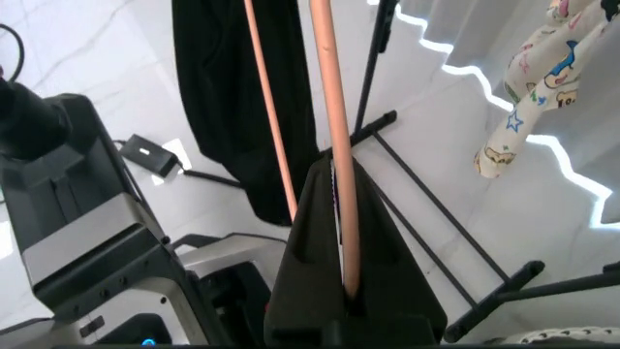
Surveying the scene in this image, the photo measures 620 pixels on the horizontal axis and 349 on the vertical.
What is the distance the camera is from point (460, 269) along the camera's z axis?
1053 millimetres

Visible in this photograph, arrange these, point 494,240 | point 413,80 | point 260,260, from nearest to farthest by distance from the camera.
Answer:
point 260,260 < point 494,240 < point 413,80

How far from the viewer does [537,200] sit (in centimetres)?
114.4

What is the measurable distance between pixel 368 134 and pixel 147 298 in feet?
3.437

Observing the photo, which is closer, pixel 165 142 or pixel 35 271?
pixel 35 271

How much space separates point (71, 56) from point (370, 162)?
4.964ft

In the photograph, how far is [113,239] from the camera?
391 millimetres

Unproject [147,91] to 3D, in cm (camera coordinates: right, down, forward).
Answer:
(-71.1, -35.1, 138.4)

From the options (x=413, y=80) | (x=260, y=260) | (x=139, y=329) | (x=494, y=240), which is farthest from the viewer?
(x=413, y=80)

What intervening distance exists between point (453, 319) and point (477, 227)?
0.331 m

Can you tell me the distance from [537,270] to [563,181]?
0.397m

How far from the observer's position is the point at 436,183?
1.189 m

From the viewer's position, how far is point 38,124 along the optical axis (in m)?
0.409

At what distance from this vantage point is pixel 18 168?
1.402 feet

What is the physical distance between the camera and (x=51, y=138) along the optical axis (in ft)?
1.401

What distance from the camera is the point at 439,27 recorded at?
1.489 meters

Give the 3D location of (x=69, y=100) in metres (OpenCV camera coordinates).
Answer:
(-0.363, -0.107, 0.471)

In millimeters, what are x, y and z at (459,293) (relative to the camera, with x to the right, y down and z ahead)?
(498, 403, 1019)

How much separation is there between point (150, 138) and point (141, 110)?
15.9 centimetres

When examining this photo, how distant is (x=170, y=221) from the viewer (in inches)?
44.71

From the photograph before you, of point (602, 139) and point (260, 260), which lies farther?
point (602, 139)

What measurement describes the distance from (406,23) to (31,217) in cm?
162.6

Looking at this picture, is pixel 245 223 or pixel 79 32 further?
pixel 79 32
